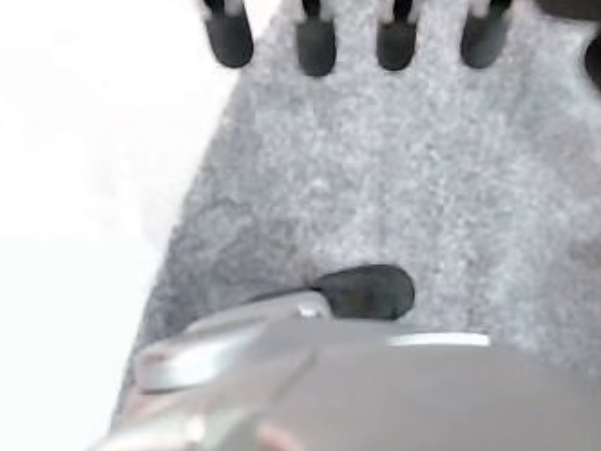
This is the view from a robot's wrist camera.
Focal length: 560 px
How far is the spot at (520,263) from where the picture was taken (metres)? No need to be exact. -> 0.63 m
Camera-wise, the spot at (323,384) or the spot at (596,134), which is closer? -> the spot at (323,384)
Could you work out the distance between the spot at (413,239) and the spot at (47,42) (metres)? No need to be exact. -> 0.49 m
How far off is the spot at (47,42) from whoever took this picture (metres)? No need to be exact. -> 0.69 m
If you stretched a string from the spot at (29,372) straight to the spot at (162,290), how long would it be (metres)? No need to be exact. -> 0.17 m
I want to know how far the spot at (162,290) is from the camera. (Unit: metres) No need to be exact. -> 0.64 m
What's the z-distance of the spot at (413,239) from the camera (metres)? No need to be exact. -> 0.64 m
